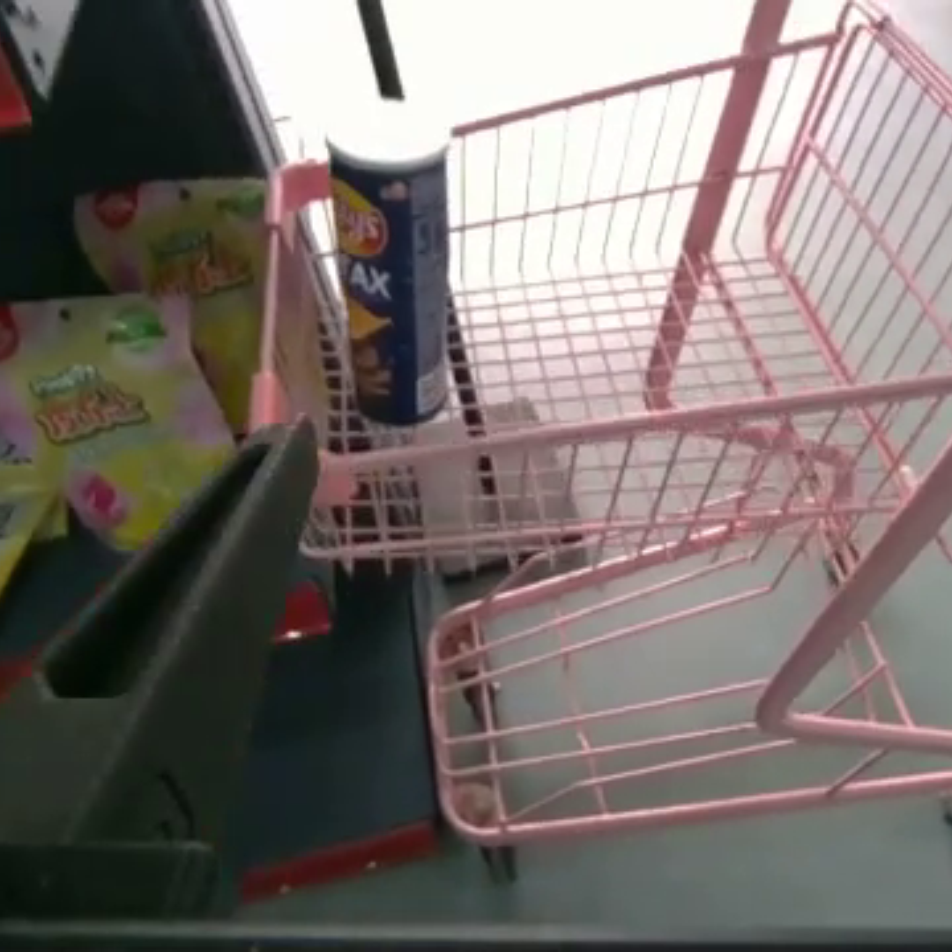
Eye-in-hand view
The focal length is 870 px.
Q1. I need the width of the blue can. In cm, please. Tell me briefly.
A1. Something like 7 cm.

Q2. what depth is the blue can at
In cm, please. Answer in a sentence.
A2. I'd say 53 cm.

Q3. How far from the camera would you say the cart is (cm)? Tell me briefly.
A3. Somewhere near 51 cm.

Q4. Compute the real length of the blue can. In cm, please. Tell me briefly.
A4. Estimated 21 cm.

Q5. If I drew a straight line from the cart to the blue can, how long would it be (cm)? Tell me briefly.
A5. 35 cm or so.

